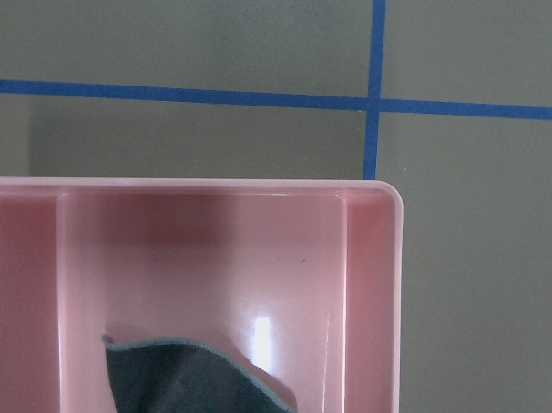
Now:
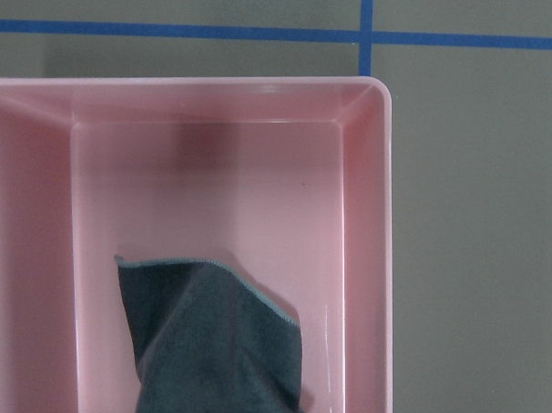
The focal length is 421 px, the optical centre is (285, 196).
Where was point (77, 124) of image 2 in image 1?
[64, 194]
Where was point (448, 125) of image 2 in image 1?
[459, 200]
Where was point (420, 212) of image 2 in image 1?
[427, 290]
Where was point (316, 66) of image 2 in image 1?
[320, 135]
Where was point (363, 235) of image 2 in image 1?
[368, 328]
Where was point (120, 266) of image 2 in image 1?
[108, 349]
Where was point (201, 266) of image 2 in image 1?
[194, 350]
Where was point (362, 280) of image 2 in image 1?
[365, 374]
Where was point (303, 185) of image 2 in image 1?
[304, 261]
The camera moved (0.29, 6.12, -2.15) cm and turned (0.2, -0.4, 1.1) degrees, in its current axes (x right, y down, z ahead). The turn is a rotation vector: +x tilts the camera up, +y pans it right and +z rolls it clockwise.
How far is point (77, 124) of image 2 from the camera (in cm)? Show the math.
Match in image 1: (64, 194)
Lens distortion: small
Without the rotation = (64, 194) rotated by (-0.2, 0.4, -1.1) degrees = (68, 200)
Parallax in y = 200 - 124 = 76 px
Pixels from centre = 200 - 196 = 4 px
Depth = (focal length · move down - pixels from centre · move ahead) / parallax = (421 · 6.12 - 4 · (-2.15)) / 76 = (2576.52 - (-8.6)) / 76 = 2585.12 / 76 = 34.0 cm
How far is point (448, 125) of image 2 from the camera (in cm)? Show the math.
Match in image 1: (459, 200)
Lens distortion: small
Without the rotation = (459, 200) rotated by (-0.2, 0.4, -1.1) degrees = (463, 198)
Parallax in y = 198 - 125 = 73 px
Pixels from centre = 198 - 196 = 2 px
Depth = (focal length · move down - pixels from centre · move ahead) / parallax = (421 · 6.12 - 2 · (-2.15)) / 73 = (2576.52 - (-4.3)) / 73 = 2580.82 / 73 = 35.4 cm
